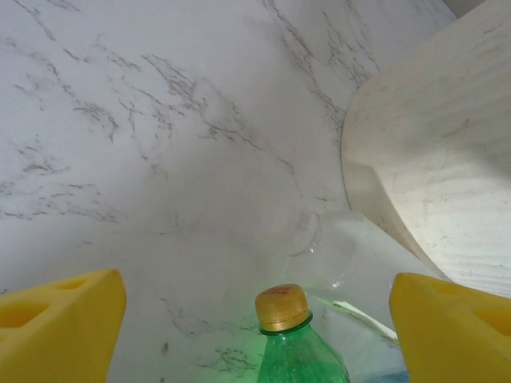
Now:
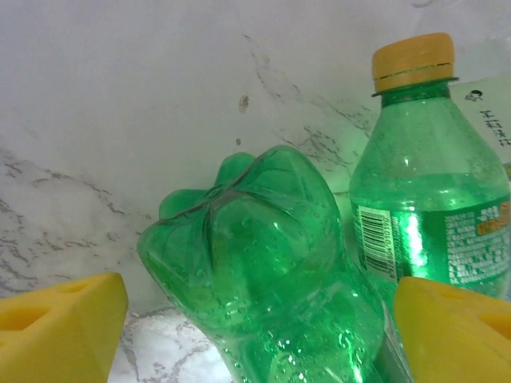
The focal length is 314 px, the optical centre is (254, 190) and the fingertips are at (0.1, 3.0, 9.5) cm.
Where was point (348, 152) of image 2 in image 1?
[254, 355]
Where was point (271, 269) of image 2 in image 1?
out of view
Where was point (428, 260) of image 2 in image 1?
out of view
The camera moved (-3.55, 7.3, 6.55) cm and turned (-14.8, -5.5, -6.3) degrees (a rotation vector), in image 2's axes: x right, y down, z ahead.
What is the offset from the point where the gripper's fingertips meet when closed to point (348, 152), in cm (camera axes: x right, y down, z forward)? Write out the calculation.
Same point in image 1: (254, 355)
Lens distortion: small
Without the rotation = (254, 355) rotated by (14.8, 5.5, 6.3) degrees = (271, 263)
Shift in y = 263 - 152 = 111 px
Pixels from centre = 263 - 190 = 73 px
Depth = (focal length * move down - pixels from centre * move ahead) / shift = (314 * 7.3 - 73 * 6.55) / 111 = (2292.2 - 478.15) / 111 = 1814.05 / 111 = 16.3 cm
Right of the camera = (x - centre x) * depth / focal length = (348 - 254) * 16.3 / 314 = 4.9 cm
Down from the camera = (y - centre y) * depth / focal length = (152 - 190) * 16.3 / 314 = -2.0 cm
From the fingertips = (right, down, depth) - fingertips = (4.9, -2.0, 16.3) - (0.1, 3.0, 9.5) = (4.8, -5.0, 6.8) cm
Would closing now pinch that exact spot? no
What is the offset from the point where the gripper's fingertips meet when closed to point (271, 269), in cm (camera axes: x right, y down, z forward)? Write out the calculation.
Same point in image 1: out of view, so can't triangulate
Depth ~ 9.2 cm
Right of the camera = (x - centre x) * depth / focal length = (271 - 254) * 9.2 / 314 = 0.5 cm
Down from the camera = (y - centre y) * depth / focal length = (269 - 190) * 9.2 / 314 = 2.3 cm
From the fingertips = (right, down, depth) - fingertips = (0.5, 2.3, 9.2) - (0.1, 3.0, 9.5) = (0.4, -0.7, -0.3) cm
Would closing now pinch that exact spot? yes
